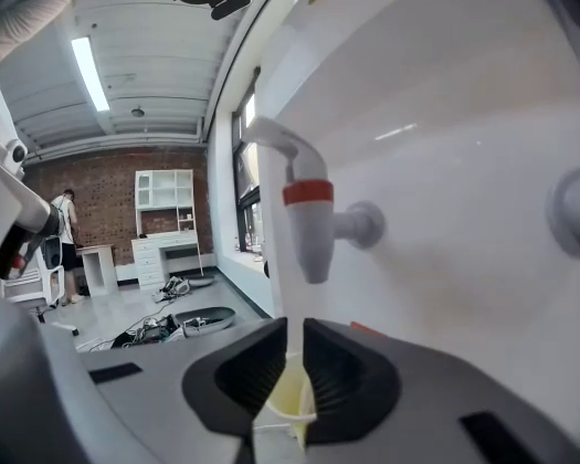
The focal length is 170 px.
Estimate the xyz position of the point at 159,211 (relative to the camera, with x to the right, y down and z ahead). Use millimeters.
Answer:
(-2385, -383, 2610)

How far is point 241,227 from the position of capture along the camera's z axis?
238.5cm

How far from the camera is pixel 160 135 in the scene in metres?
2.298

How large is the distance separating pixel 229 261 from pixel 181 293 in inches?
29.44

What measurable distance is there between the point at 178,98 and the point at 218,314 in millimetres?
3146

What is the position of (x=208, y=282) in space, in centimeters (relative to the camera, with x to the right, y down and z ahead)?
(-116.3, 70.8, 217.8)

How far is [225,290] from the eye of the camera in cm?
195.6

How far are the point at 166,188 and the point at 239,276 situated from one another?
2.247 metres

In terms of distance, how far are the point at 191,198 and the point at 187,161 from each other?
0.827 m

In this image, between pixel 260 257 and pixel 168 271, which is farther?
pixel 168 271

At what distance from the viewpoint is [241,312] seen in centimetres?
137.4

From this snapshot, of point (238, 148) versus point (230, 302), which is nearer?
point (230, 302)

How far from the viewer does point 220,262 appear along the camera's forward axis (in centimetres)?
264.0

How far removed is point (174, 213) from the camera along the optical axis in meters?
2.750

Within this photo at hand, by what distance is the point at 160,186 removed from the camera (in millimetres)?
2474

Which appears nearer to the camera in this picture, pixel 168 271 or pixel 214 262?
pixel 168 271

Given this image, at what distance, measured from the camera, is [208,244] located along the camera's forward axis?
3146 millimetres
